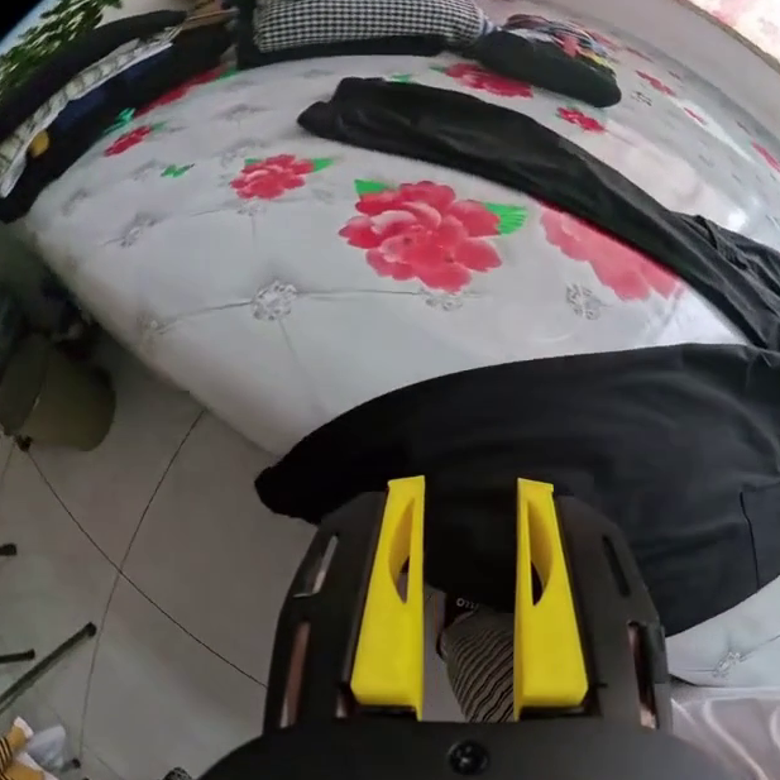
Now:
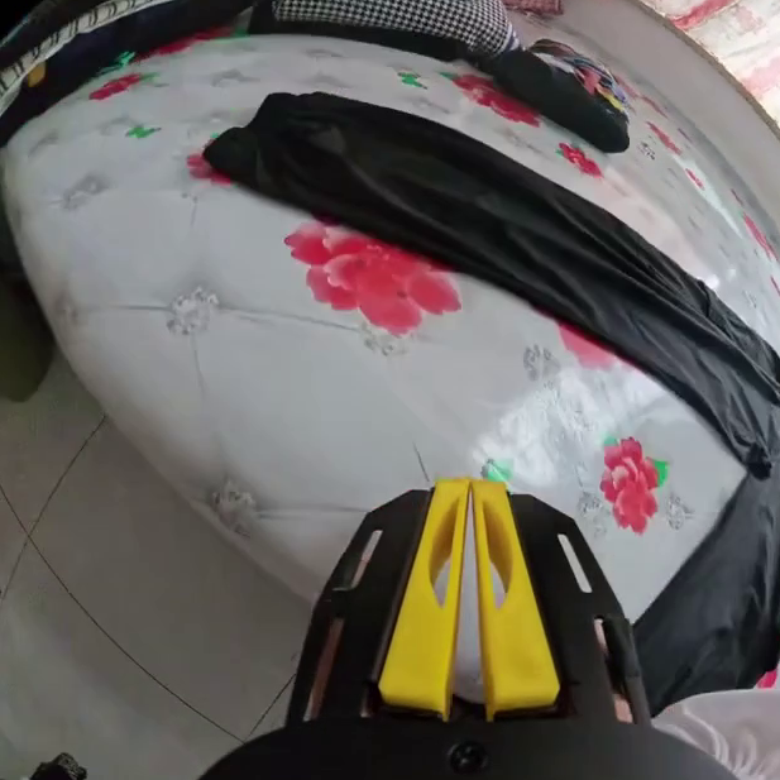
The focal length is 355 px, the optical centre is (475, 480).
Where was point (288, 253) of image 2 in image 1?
[345, 242]
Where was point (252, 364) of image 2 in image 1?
[335, 333]
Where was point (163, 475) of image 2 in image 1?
[265, 443]
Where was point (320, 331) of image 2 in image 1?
[388, 299]
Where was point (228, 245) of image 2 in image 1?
[291, 245]
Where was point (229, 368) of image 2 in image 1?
[316, 339]
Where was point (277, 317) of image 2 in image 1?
[349, 294]
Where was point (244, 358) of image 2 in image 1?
[328, 329]
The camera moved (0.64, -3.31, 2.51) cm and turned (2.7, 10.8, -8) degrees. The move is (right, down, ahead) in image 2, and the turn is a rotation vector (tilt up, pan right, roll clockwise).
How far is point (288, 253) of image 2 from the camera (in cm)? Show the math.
Match in image 1: (345, 242)
Lens distortion: too large to triangulate
Estimated depth ≈ 16.5 cm
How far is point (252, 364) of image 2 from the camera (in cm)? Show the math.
Match in image 1: (335, 333)
Lens distortion: too large to triangulate
Estimated depth ≈ 14.9 cm
